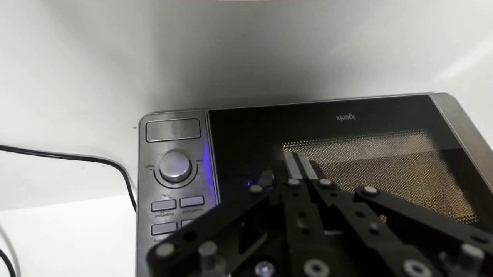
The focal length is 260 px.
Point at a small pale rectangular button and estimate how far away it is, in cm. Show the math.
Location: (163, 205)
Edges: (151, 207), (176, 203)
Apparent size = sqrt((176 - 151)^2 + (207 - 203)^2) = 25 px
Real size: about 2.4 cm
Distance from the camera = focal length * real size / apparent size = 260 * 2.4 / 25 = 25.0 cm
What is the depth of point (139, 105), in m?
0.310
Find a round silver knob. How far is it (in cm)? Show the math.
Location: (175, 166)
Edges: (159, 166), (191, 166)
Apparent size = 191 - 159 = 32 px
Real size: about 3.2 cm
Distance from the camera = focal length * real size / apparent size = 260 * 3.2 / 32 = 26.0 cm
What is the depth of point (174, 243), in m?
0.088
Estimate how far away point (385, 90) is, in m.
0.371
